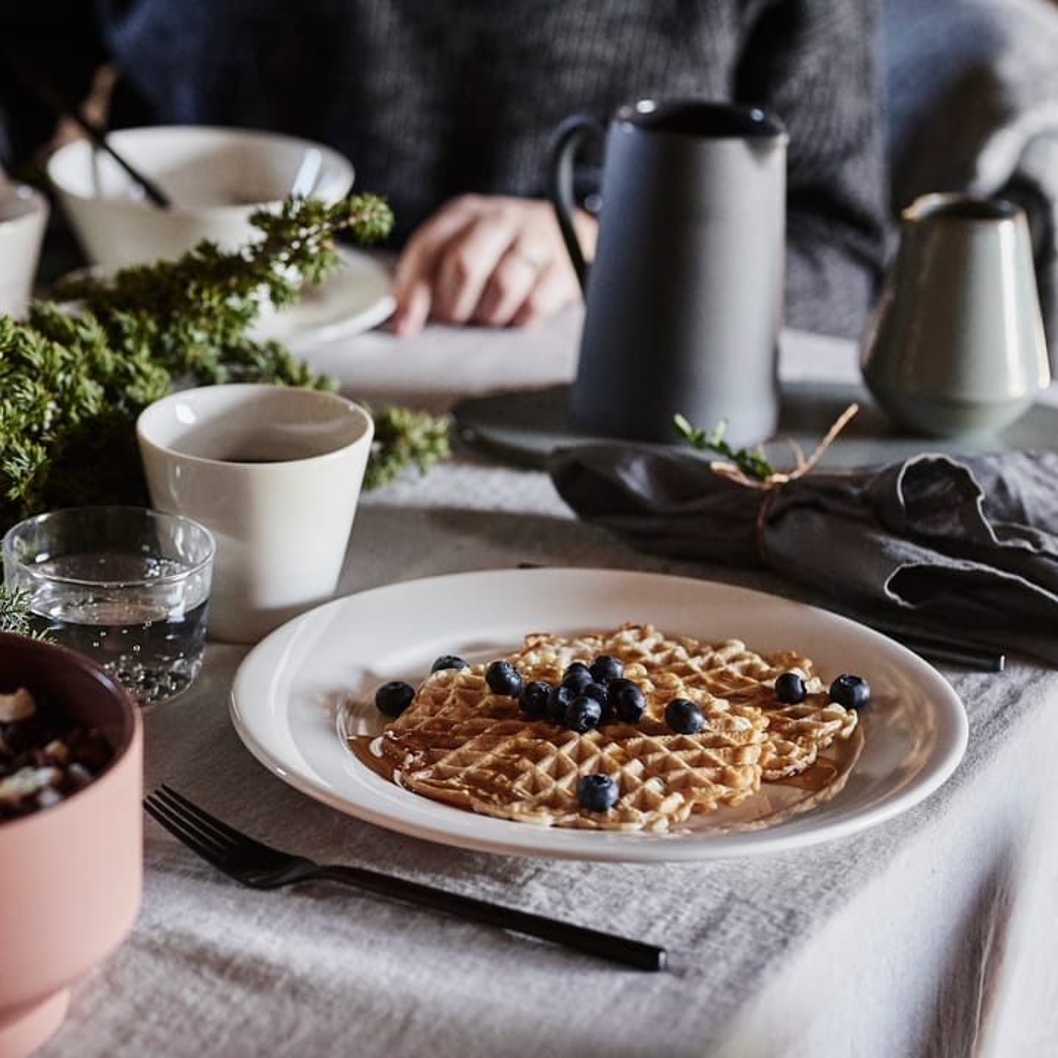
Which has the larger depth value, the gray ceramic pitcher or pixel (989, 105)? pixel (989, 105)
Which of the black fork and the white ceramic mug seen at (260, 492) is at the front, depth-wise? black fork
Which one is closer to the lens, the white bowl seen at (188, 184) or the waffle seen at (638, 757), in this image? waffle
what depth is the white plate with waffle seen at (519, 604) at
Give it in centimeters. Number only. 103.3
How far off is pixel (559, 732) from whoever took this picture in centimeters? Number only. 91.1
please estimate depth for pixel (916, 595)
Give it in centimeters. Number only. 105.1
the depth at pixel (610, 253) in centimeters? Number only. 121.1
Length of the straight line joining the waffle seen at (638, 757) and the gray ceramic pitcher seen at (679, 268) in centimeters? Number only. 35.8
